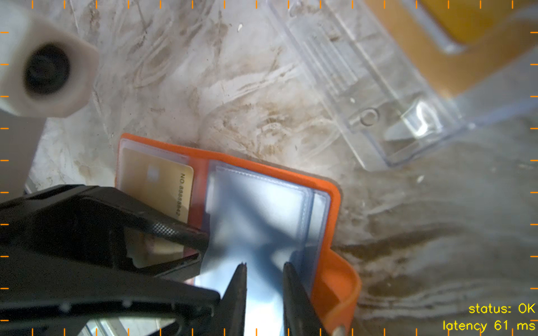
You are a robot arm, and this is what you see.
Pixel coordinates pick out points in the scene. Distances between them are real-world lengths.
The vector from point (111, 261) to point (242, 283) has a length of 79 millimetres.
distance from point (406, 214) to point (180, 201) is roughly 116 millimetres
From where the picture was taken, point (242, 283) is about 80 millimetres away.
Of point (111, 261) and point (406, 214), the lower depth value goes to point (406, 214).
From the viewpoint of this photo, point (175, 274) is 108 millimetres away.
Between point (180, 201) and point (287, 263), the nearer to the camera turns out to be point (287, 263).
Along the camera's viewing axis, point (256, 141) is 108 millimetres out.
